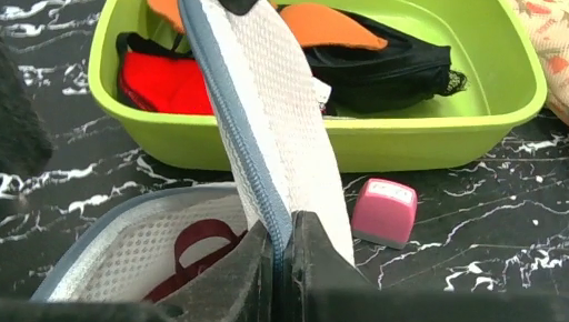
(1) I'd like the distance from the camera to the spot at (529, 258). A rough figure will do.
Solution: 35cm
(2) What is the distance between the camera and the spot at (68, 288)? A rough figure will do.
Solution: 19cm
(3) I'd like to know how much farther the spot at (63, 119) is than the pink cube at (383, 210) from where the camera is. A rough figure will do.
Solution: 11cm
(4) I need the depth offset of the spot at (197, 77) relative to the spot at (300, 74), please. A rough figure will do.
Solution: 27cm
(5) What's the distance to the spot at (263, 220) from the camera position? A rough figure will do.
Solution: 12cm
